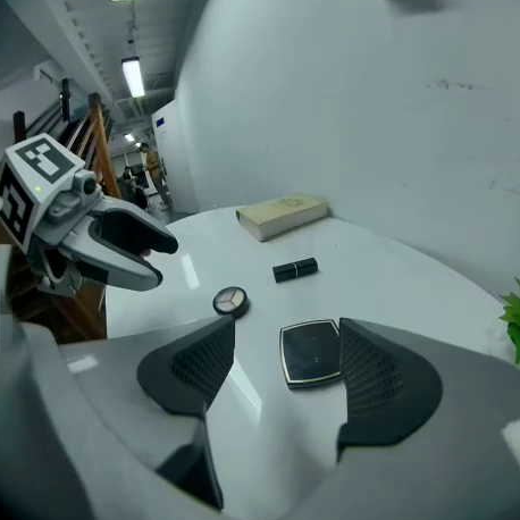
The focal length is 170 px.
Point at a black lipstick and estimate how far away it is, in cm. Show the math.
Location: (294, 269)
Opposite edges: (274, 275), (316, 265)
Apparent size = sqrt((316 - 274)^2 + (275 - 265)^2) = 43 px
Real size: about 7.3 cm
Distance from the camera = focal length * real size / apparent size = 170 * 7.3 / 43 = 28.9 cm
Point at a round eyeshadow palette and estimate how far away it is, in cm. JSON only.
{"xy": [229, 302], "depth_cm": 22.5}
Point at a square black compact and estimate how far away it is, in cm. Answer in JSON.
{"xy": [311, 353], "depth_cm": 15.2}
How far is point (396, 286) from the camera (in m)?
0.24
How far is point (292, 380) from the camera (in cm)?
13.0
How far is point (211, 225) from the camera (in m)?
0.52
